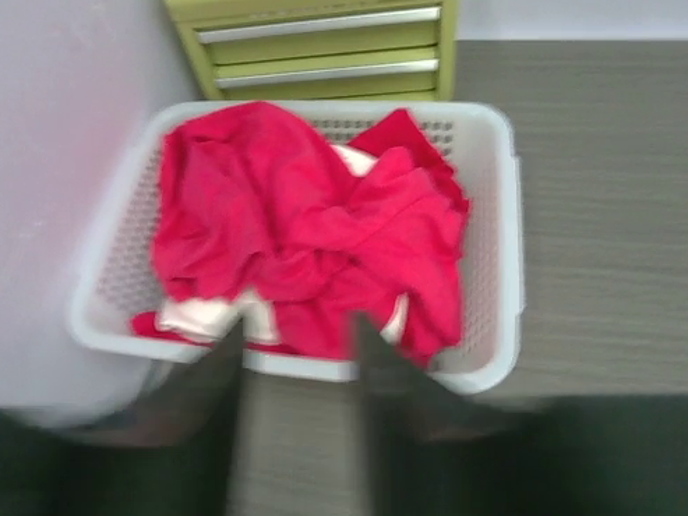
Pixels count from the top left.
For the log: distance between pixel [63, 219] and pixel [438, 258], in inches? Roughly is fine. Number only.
12
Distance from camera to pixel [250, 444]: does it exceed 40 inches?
no
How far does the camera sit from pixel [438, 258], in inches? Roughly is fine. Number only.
18
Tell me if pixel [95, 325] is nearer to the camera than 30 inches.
yes
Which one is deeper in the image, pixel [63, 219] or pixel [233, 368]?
pixel [63, 219]
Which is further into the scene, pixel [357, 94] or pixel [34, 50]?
pixel [357, 94]
